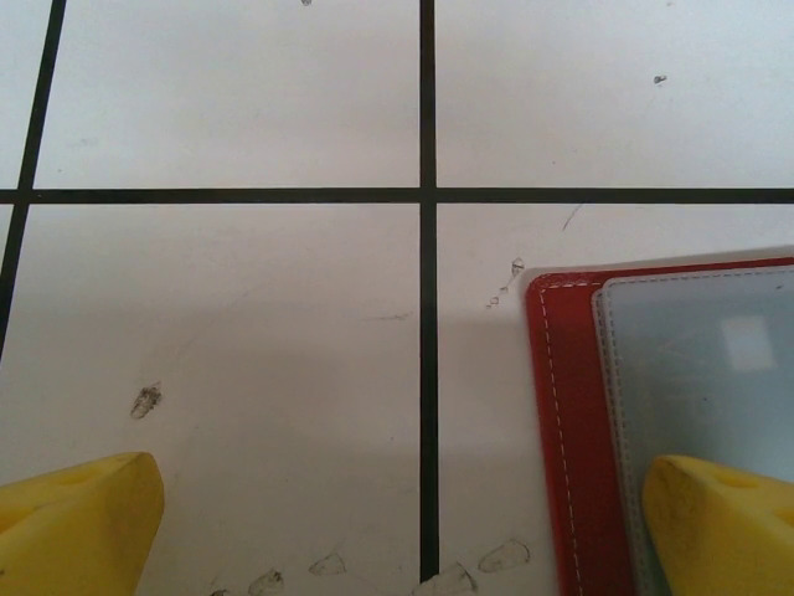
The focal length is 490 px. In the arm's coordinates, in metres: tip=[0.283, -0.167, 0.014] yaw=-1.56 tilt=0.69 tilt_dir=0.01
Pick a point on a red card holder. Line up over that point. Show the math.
Red card holder: pixel (591, 543)
Where the gripper would land: (401, 473)
Gap right in the picture ≈ 0.039 m
Gap up in the picture ≈ -0.012 m
Picture right, in the arm's axes = (cos(yaw), sin(yaw)) = (cos(-1.56), sin(-1.56)) = (0.011, -1.000)
Picture up, in the arm's axes = (-sin(yaw), cos(yaw)) = (1.000, 0.011)
Move = gap right * picture right + gap up * picture up = 0.039 * (0.011, -1.000) + (-0.012) * (1.000, 0.011) = (-0.012, -0.039) m
Target = tip + move = (0.283, -0.167) + (-0.012, -0.039) = (0.271, -0.206) m
Length of the move = sqrt((-0.012)^2 + (-0.039)^2) = 0.041 m
Lined up before the move (within 0.02 m)? 0.041 >= 0.02, so no
